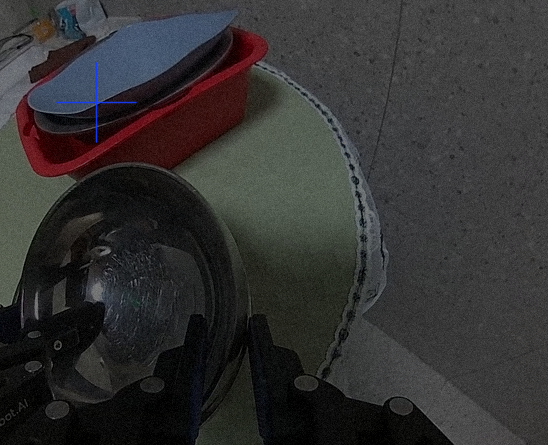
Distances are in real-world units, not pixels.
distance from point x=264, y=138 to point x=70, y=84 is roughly 207 millimetres
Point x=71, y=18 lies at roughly 653 millimetres from the camera.
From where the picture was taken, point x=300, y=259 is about 215 millimetres away.
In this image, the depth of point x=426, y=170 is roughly 502 millimetres.
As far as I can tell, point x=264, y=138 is 281 millimetres from the camera.
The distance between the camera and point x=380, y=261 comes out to 234 millimetres.
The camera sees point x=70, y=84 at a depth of 245 millimetres.
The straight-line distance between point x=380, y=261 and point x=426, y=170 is 350 millimetres.
